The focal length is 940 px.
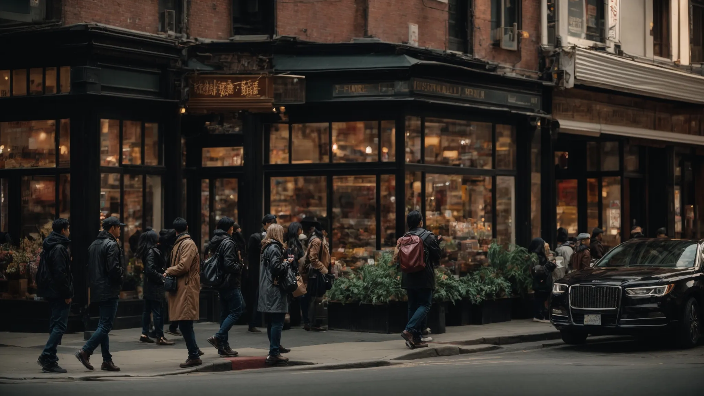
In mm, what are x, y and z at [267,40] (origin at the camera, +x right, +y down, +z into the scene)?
(-1629, -3062, 18156)

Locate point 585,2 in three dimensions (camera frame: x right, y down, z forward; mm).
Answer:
(5955, -4975, 23844)

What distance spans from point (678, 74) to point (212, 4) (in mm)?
13950

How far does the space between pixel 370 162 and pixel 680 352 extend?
719cm

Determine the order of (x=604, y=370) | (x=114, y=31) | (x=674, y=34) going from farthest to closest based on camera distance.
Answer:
(x=674, y=34) > (x=114, y=31) > (x=604, y=370)

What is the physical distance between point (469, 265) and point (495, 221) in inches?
70.5

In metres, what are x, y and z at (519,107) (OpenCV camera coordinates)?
(3.76, -2.02, 20.95)

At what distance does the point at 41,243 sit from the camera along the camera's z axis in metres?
17.2

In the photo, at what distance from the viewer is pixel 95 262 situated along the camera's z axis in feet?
40.0

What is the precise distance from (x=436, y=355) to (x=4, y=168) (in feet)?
29.9

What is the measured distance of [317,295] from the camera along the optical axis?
1652 cm

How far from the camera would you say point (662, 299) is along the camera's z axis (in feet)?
44.5

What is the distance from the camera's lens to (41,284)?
12.0 metres

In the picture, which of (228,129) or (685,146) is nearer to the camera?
(228,129)

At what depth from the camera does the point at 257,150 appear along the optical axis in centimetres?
1852

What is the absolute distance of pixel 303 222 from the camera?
17.7 metres

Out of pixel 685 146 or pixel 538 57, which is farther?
pixel 685 146

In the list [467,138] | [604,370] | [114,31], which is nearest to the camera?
[604,370]

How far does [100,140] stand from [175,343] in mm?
4208

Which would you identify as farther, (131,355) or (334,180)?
(334,180)

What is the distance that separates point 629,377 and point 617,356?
8.92 ft

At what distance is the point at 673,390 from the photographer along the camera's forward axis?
31.8 feet

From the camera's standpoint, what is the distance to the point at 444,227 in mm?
19188
